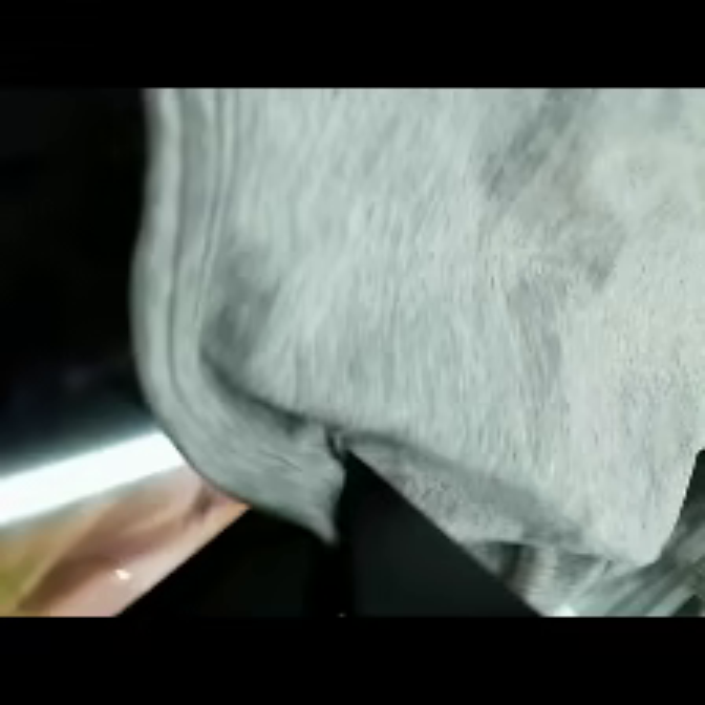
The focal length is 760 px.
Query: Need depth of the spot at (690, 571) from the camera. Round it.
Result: It's 22 inches away.
